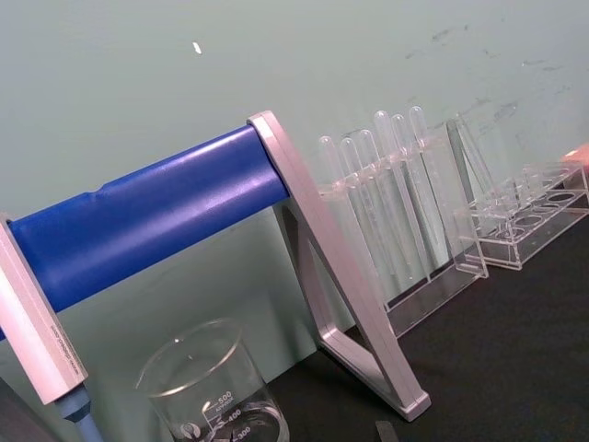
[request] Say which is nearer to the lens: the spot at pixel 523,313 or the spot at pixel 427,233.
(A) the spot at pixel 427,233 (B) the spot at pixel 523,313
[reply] (B)
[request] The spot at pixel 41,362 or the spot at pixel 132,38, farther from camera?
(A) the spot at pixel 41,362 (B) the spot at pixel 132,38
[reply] (B)
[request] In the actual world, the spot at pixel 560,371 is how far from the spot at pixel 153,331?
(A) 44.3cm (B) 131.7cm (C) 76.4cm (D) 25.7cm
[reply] (A)
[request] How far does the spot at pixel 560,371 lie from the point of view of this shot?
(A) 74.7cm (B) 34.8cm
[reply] (B)
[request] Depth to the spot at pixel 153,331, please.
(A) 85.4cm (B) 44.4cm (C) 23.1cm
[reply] (B)
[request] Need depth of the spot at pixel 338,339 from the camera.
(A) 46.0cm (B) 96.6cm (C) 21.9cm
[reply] (A)
